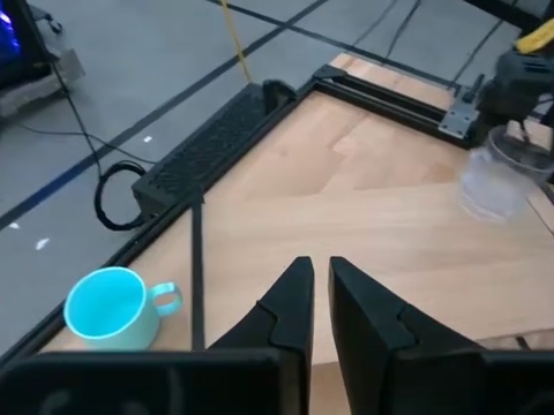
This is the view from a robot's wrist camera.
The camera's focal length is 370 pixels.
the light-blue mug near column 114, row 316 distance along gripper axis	29.8 centimeters
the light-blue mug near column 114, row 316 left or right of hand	left
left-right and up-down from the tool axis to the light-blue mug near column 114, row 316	23.0 centimeters to the left, 23.0 centimeters down
